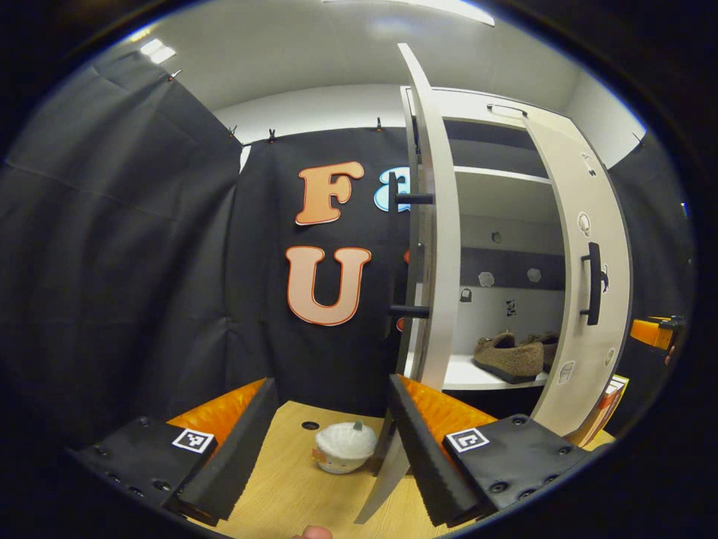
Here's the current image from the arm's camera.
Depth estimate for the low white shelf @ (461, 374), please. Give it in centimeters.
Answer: Estimated at 42.9 cm.
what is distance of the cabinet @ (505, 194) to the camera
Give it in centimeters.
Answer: Approximately 48.1 cm.
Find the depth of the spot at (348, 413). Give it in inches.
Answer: Close to 31.9 in.
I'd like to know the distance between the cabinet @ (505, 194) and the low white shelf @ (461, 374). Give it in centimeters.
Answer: It comes to 47.8 cm.
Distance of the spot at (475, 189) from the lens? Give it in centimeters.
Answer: Around 49.2 cm.
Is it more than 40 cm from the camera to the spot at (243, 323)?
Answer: Yes
